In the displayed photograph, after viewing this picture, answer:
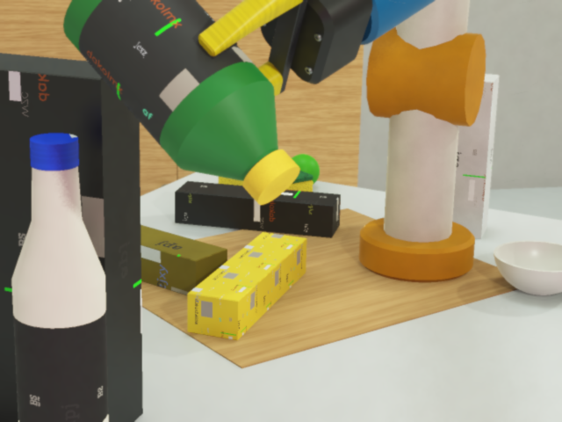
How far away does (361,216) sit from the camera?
53.86 inches

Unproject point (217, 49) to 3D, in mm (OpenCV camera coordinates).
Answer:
(-34, -86, 631)

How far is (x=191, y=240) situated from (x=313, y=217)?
183mm

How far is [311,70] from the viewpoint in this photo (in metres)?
0.70

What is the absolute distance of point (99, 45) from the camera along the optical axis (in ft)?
2.14

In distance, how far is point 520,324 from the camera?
107.2 centimetres

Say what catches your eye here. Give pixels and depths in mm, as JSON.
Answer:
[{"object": "box", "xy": [255, 217], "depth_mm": 1303}]

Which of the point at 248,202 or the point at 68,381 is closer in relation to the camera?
the point at 68,381

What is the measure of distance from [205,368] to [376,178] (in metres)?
3.84

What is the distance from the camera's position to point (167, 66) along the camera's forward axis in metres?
0.64

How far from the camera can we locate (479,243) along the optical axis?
4.228 ft

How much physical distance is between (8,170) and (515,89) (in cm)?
416.3

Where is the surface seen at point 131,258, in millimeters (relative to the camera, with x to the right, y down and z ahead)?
(-106, 34, 836)

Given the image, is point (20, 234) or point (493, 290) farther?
point (493, 290)

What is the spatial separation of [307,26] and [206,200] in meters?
0.65

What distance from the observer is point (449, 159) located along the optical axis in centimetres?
116.1

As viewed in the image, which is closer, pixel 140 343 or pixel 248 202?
pixel 140 343

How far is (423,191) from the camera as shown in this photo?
116.0 centimetres
